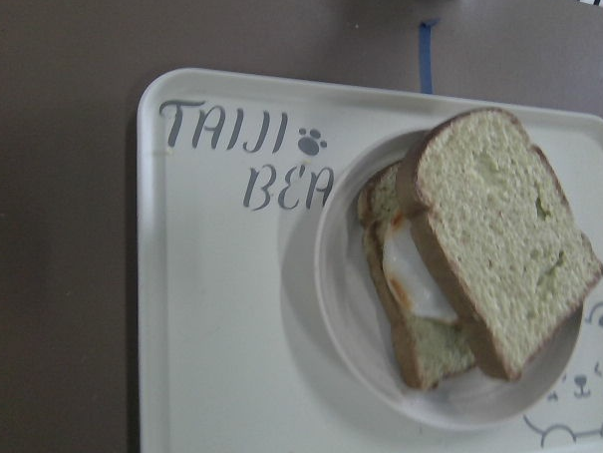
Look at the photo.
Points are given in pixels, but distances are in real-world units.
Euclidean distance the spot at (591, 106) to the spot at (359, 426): 33.0cm
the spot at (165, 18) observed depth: 29.3cm
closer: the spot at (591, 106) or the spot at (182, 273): the spot at (182, 273)
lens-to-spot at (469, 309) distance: 26.3cm
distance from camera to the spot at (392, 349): 29.3cm
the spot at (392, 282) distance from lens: 27.7cm
